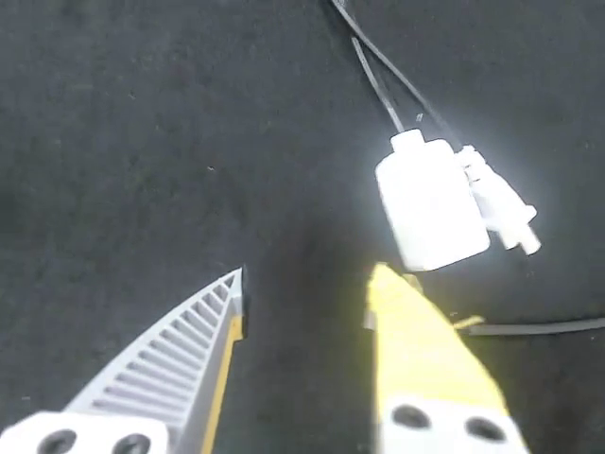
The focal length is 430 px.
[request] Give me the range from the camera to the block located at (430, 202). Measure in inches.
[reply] about 6.5 inches
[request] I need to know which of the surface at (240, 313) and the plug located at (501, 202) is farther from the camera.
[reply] the plug located at (501, 202)
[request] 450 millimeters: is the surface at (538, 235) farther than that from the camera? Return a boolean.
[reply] false
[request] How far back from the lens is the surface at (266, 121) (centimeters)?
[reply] about 17.8 centimeters
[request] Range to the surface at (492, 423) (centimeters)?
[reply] about 7.4 centimeters
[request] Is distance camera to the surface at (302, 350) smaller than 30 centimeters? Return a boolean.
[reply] true
